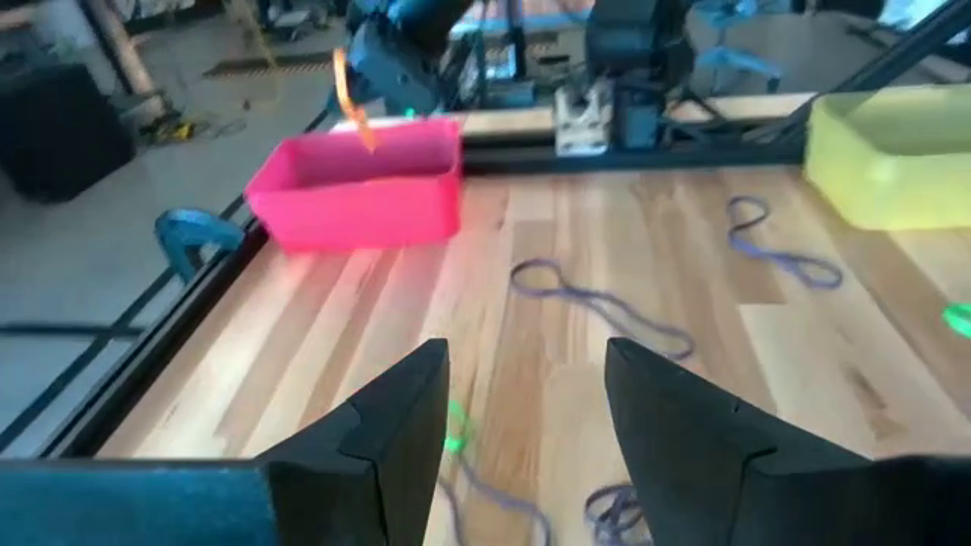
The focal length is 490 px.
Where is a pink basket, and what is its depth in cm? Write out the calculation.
Location: (342, 197)
Opposite edges: (249, 202), (458, 178)
Size in pixels = √((458 - 249)² + (202 - 178)²) = 210 px
Physical size ≈ 17.6 cm
Distance = focal length · physical size / size in pixels = 490 · 17.6 / 210 = 41.1 cm
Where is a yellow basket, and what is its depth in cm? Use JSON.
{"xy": [868, 123], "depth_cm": 44.0}
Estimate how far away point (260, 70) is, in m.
4.32
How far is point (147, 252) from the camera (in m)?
2.20
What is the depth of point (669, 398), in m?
0.08
